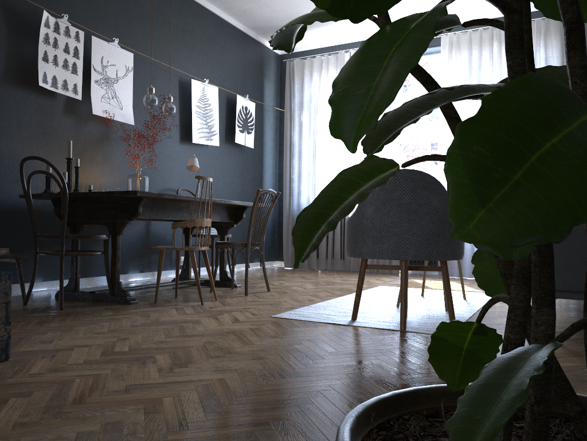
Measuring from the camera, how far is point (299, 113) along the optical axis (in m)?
6.71

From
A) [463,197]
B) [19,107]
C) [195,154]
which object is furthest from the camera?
[195,154]

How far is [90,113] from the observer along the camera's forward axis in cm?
427

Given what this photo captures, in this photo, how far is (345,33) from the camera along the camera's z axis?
6424 mm

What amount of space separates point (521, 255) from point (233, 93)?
6036 mm

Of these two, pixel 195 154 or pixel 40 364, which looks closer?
pixel 40 364

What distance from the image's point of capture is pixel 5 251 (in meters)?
3.26

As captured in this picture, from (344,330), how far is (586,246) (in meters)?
1.19

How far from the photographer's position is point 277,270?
6.43 meters

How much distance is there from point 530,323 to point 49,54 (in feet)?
13.6

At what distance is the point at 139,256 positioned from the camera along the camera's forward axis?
478 centimetres

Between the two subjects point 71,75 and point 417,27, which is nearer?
point 417,27

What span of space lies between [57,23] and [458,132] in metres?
4.31

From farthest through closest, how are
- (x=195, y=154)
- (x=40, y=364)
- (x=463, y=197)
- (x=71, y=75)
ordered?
(x=195, y=154) → (x=71, y=75) → (x=40, y=364) → (x=463, y=197)

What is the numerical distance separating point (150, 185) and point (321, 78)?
2.90m

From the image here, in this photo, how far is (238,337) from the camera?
2.34 m

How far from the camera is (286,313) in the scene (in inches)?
119

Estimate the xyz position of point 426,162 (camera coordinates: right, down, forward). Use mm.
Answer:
(1608, -803, 6157)

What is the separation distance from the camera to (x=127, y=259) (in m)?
4.65

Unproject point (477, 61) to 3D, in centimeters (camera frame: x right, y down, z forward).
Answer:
(206, -186, 568)

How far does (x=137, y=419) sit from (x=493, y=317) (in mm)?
2342

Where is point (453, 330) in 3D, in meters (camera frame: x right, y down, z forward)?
(0.19, 0.12, 0.59)

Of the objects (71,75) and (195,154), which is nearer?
(71,75)
